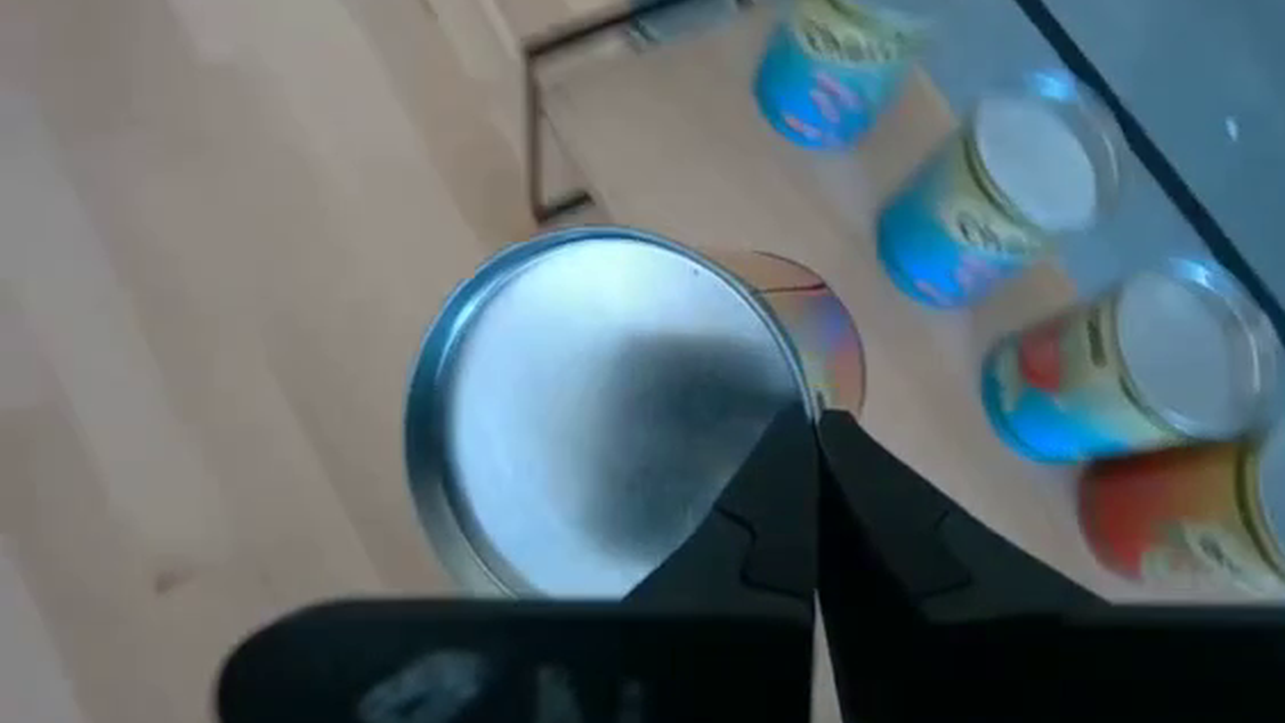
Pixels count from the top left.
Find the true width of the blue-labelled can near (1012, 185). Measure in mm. 61
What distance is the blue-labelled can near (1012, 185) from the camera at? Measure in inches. 11.1
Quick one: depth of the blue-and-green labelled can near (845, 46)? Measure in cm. 31.0
